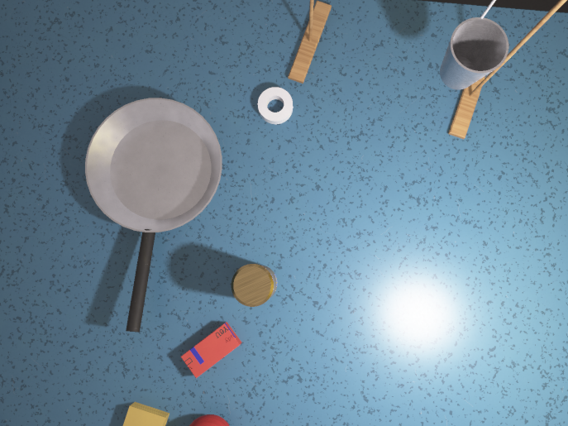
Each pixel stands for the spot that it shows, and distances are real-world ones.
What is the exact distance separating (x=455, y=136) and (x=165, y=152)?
0.54 meters

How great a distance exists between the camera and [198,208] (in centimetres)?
82.9

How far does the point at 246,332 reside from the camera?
0.82 meters

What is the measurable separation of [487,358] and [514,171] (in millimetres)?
342

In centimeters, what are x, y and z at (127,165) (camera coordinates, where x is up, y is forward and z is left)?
(8.6, 86.5, 28.7)

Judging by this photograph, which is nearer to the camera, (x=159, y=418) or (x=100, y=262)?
(x=159, y=418)

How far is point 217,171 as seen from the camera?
830 mm

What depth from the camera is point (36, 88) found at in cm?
89.4

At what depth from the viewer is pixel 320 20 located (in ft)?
2.89

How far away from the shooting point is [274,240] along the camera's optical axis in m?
0.84

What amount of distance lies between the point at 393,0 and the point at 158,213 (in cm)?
60.0

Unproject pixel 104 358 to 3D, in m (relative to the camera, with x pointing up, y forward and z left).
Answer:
(-0.258, 0.827, 0.317)

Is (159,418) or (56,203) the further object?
(56,203)

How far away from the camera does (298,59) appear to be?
34.32 inches

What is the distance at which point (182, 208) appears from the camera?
85.2cm

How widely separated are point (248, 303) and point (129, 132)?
40.3 cm
